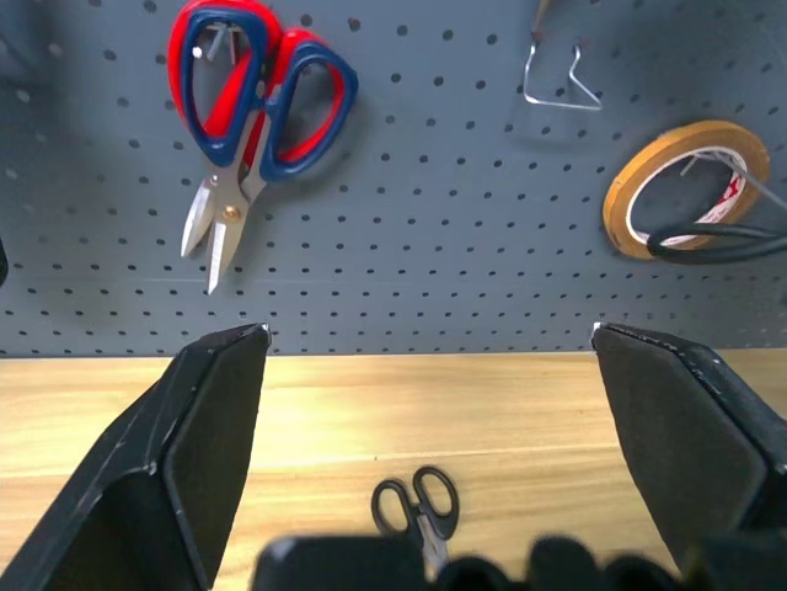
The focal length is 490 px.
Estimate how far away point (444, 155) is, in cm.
29.7
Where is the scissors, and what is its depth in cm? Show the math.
Position in the image: (431, 528)
Edges: (382, 481), (454, 531)
Size in the image = √((454 − 382)² + (531 − 481)²) = 88 px
Actual size ≈ 6.2 cm
Distance = focal length × actual size ÷ size in the image = 490 × 6.2 ÷ 88 = 34.5 cm
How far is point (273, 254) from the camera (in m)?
0.341
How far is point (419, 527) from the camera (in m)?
0.345
